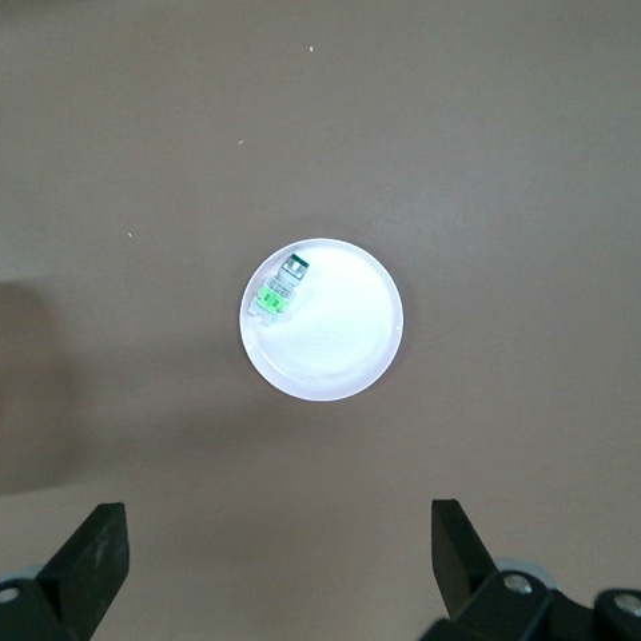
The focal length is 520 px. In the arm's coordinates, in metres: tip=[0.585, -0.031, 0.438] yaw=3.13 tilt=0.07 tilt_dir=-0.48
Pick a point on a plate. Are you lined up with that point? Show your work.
Plate: at (333, 341)
Going straight down, the gripper lands at: (325, 341)
Error right in the picture ~ 0.009 m
Error up in the picture ~ 0.000 m
Picture right, in the arm's axes = (cos(yaw), sin(yaw)) = (cos(3.13), sin(3.13)) = (-1.000, 0.012)
Picture up, in the arm's axes = (-sin(yaw), cos(yaw)) = (-0.012, -1.000)
Move = error right * picture right + error up * picture up = 0.009 * (-1.000, 0.012) + 0.000 * (-0.012, -1.000) = (-0.009, 0.000) m
New position = tip + move = (0.585, -0.031) + (-0.009, 0.000) = (0.576, -0.031) m
Length of the move = sqrt((-0.009)**2 + 0.000**2) = 0.009 m
Lined up (within 0.02 m)? 0.009 < 0.02, so yes
